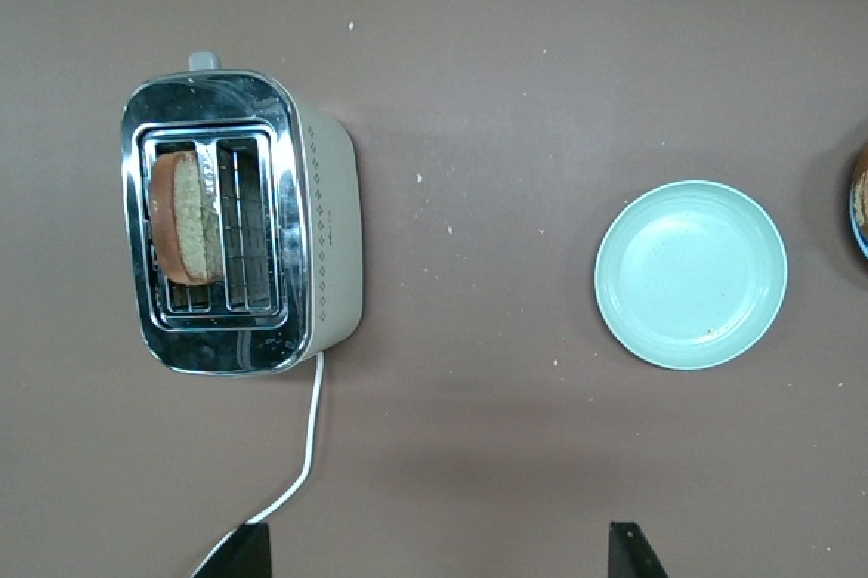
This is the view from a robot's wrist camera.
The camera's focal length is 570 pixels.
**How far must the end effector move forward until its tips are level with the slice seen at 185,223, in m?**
0.277

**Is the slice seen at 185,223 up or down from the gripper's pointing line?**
up

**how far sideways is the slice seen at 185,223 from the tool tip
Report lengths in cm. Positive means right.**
-21.2

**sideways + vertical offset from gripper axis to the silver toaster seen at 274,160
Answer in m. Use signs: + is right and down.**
[-0.152, -0.161]

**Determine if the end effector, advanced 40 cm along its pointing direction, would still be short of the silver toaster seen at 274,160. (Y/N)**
N

